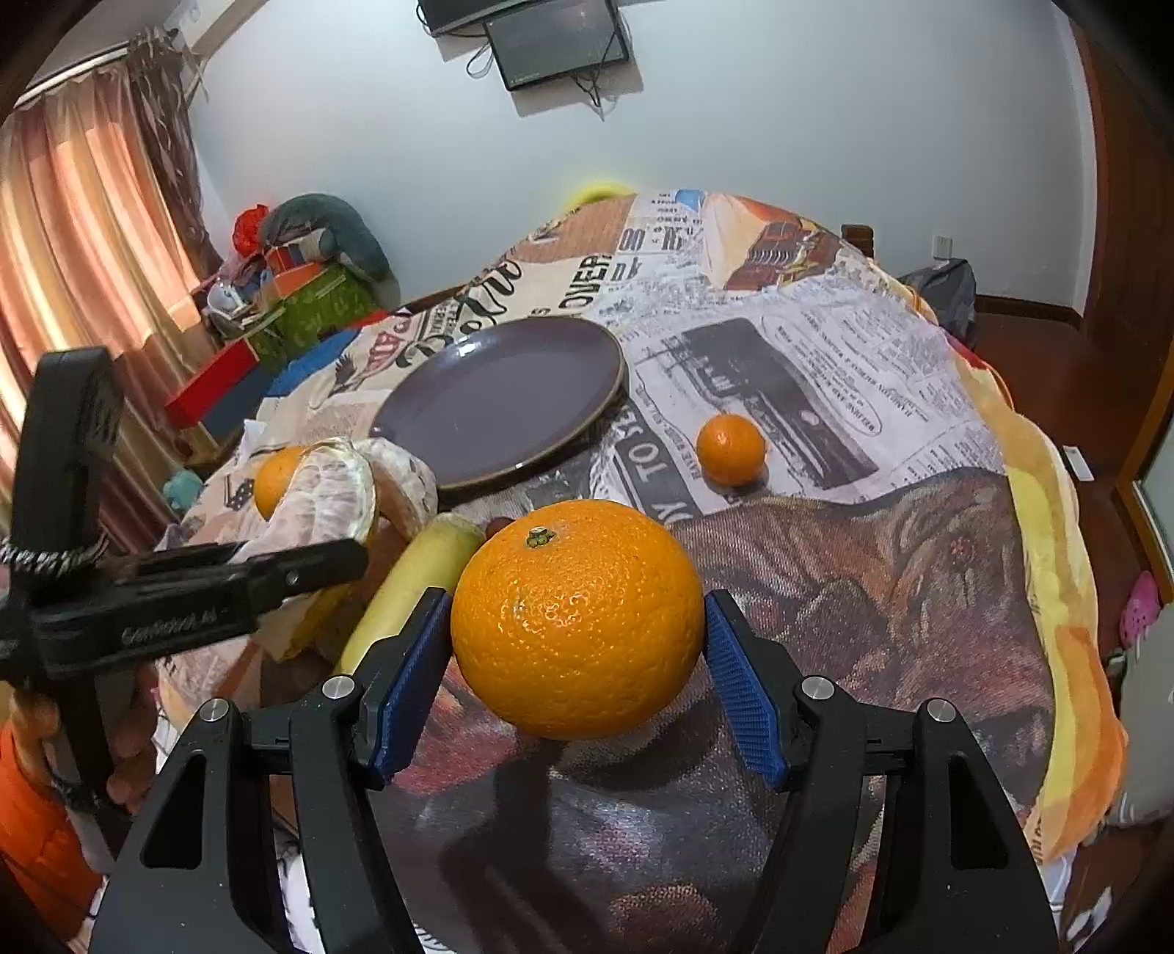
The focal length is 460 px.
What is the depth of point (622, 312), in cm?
41.8
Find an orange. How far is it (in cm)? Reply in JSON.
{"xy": [578, 617], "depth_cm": 9.1}
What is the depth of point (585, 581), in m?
0.095
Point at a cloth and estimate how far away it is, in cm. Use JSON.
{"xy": [844, 588], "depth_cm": 16.3}
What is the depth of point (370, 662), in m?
0.081
